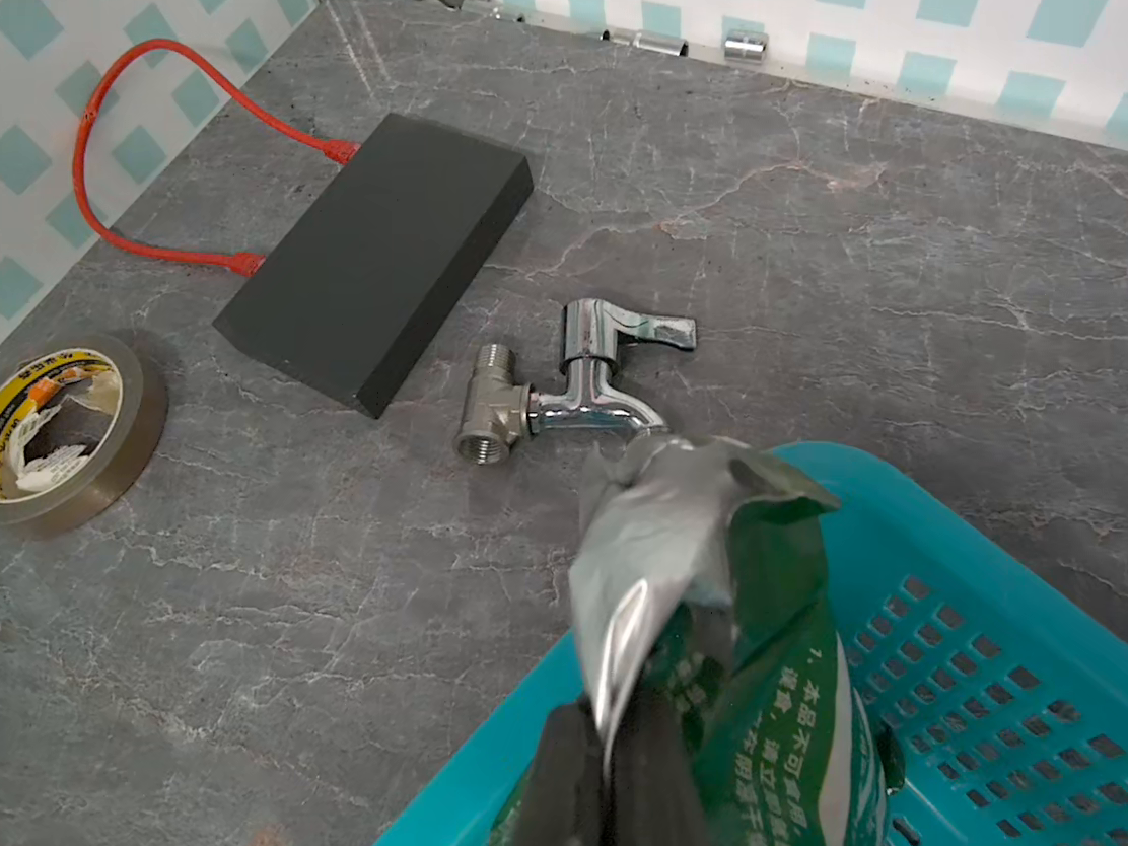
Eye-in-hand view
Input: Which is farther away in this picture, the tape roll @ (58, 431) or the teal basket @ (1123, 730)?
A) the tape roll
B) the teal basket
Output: A) the tape roll
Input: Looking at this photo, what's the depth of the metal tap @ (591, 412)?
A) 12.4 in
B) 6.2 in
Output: A) 12.4 in
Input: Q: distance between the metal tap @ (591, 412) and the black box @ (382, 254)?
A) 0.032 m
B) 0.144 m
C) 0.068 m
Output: B) 0.144 m
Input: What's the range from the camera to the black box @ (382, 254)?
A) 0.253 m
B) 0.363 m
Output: B) 0.363 m
